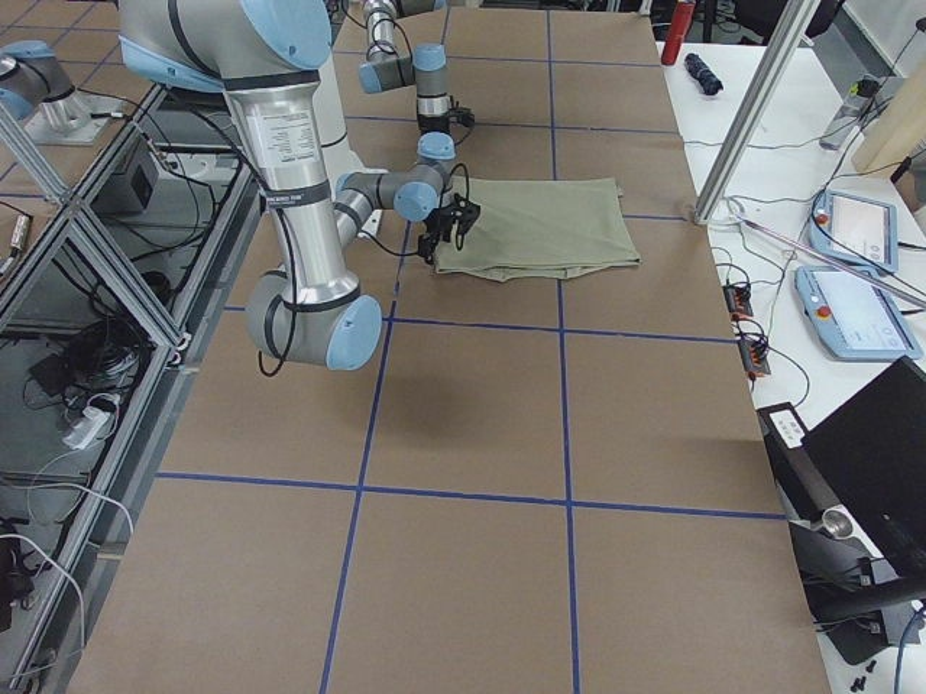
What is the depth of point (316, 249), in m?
0.738
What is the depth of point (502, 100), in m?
1.783
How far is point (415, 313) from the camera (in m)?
1.263
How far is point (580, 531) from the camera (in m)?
0.978
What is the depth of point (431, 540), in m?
0.967
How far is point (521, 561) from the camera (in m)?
0.945
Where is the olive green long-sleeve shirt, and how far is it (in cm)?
(524, 227), 142.5 cm
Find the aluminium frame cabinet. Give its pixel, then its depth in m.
(115, 286), 1.809 m
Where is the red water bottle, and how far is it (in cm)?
(682, 20), 199.1 cm
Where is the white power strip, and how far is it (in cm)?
(91, 422), 186.1 cm
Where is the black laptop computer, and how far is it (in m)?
(870, 454), 0.877 m
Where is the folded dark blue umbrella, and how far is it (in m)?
(696, 67), 2.038 m
